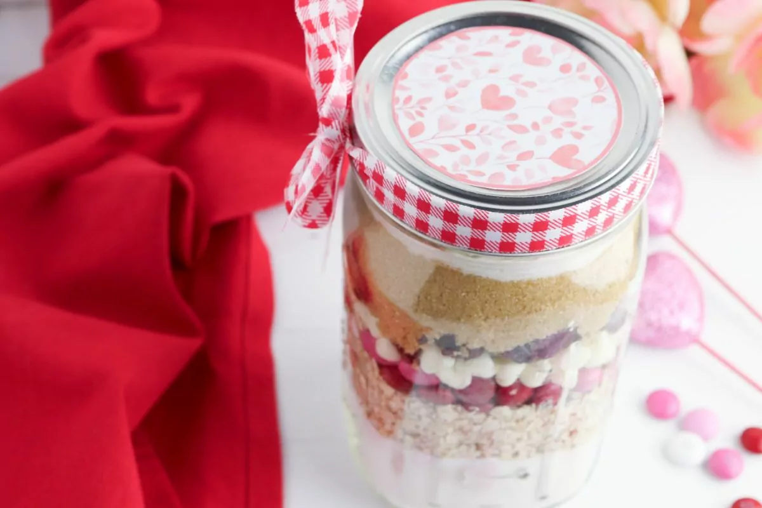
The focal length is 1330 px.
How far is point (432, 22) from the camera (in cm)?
42.2
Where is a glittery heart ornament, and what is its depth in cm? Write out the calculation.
Pixel: (669, 304)
Endpoints: (667, 347), (670, 253)
Apparent span = sqrt((670 - 667)^2 + (347 - 253)^2) = 94 px
Physical span: about 3.6 cm
Distance from the camera = focal length * physical span / apparent span = 1330 * 3.6 / 94 = 50.9 cm
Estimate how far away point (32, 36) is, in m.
0.640
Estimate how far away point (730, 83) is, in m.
0.560
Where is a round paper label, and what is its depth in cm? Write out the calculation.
Pixel: (507, 106)
Endpoints: (395, 95), (621, 120)
Apparent span = sqrt((621 - 395)^2 + (120 - 95)^2) = 227 px
Physical span: about 6.8 cm
Distance from the camera = focal length * physical span / apparent span = 1330 * 6.8 / 227 = 39.8 cm
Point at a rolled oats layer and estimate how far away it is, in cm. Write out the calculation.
Pixel: (473, 422)
Endpoints: (359, 401), (597, 434)
Apparent span = sqrt((597 - 359)^2 + (434 - 401)^2) = 240 px
Physical span: about 7.8 cm
Distance from the camera = focal length * physical span / apparent span = 1330 * 7.8 / 240 = 43.2 cm
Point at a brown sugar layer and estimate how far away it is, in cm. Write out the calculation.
Pixel: (484, 291)
Endpoints: (367, 275), (625, 289)
Apparent span = sqrt((625 - 367)^2 + (289 - 275)^2) = 258 px
Physical span: about 7.7 cm
Distance from the camera = focal length * physical span / apparent span = 1330 * 7.7 / 258 = 39.7 cm
